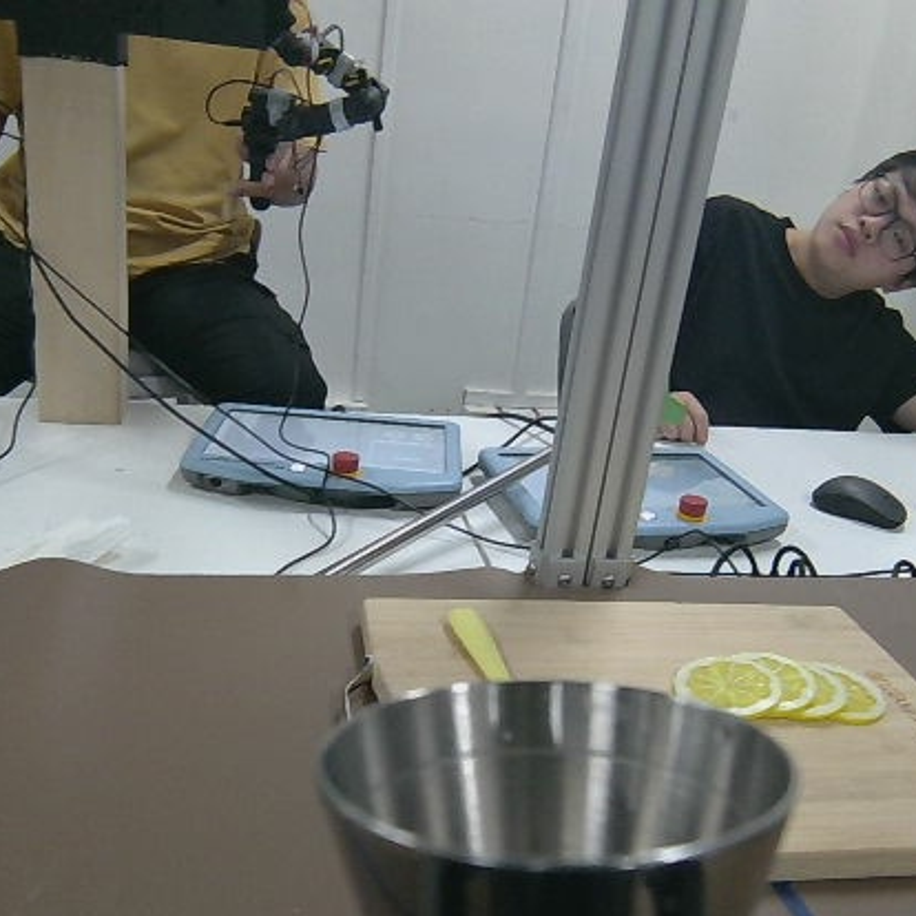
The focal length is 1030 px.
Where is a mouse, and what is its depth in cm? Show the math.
Pixel: (846, 496)
Edges: (816, 487), (906, 511)
Size in pixels = sqrt((906 - 816)**2 + (511 - 487)**2) = 93 px
Actual size ~ 10.3 cm
Distance from the camera = focal length * actual size / size in pixels = 1030 * 10.3 / 93 = 114.1 cm
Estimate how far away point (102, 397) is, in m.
1.203
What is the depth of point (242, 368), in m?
1.429
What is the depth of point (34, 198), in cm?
110.9
